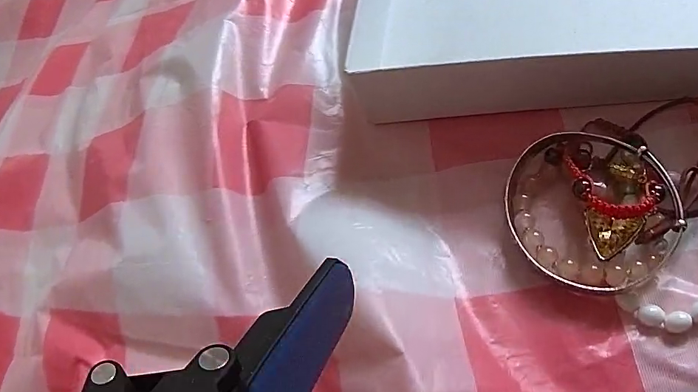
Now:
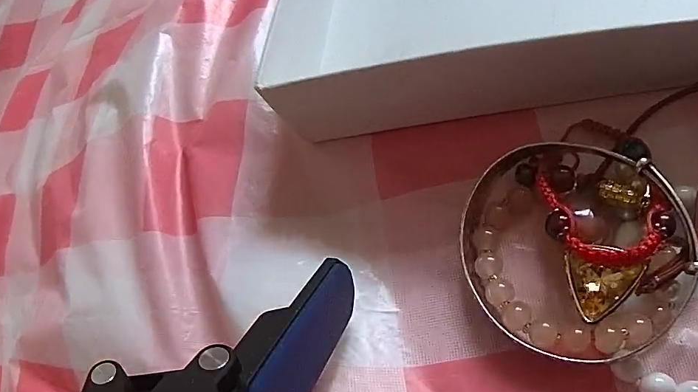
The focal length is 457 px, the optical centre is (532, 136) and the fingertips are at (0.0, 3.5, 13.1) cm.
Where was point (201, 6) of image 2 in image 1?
[262, 1]
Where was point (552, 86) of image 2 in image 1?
[572, 92]
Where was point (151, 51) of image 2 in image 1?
[216, 35]
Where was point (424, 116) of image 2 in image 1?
[475, 107]
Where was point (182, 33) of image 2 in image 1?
[245, 23]
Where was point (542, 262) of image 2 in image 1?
[565, 220]
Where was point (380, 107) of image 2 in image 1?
[443, 97]
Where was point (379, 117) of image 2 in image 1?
[439, 105]
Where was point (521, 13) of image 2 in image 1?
[548, 33]
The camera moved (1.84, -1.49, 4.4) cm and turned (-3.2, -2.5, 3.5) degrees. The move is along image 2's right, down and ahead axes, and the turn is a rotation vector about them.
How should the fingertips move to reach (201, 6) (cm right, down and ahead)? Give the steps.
Match in image 1: (262, 1)
Lens distortion: too large to triangulate
Depth ≈ 18.6 cm
Right of the camera ≈ -17.4 cm
Down from the camera ≈ -6.9 cm
Offset = (right, down, depth) - fingertips = (-17.4, -6.9, 18.6) - (0.0, 3.5, 13.1) = (-17.4, -10.4, 5.5) cm
Is that point where the fingertips would close? no
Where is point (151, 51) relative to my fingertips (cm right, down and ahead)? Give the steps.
Match in image 1: (216, 35)
Lens distortion: too large to triangulate
Depth ≈ 16.5 cm
Right of the camera ≈ -19.0 cm
Down from the camera ≈ -4.2 cm
Offset = (right, down, depth) - fingertips = (-19.0, -4.2, 16.5) - (0.0, 3.5, 13.1) = (-19.0, -7.7, 3.4) cm
Is that point where the fingertips would close? no
